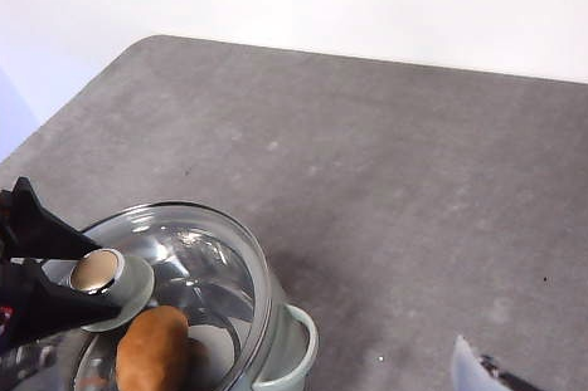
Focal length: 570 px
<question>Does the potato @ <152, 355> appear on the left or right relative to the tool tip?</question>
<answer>Left, as far as I can tell.</answer>
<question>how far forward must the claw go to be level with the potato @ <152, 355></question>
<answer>0.289 m or so.</answer>
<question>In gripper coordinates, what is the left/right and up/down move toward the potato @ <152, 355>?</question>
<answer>You'd move 0.088 m left and 0.173 m down.</answer>
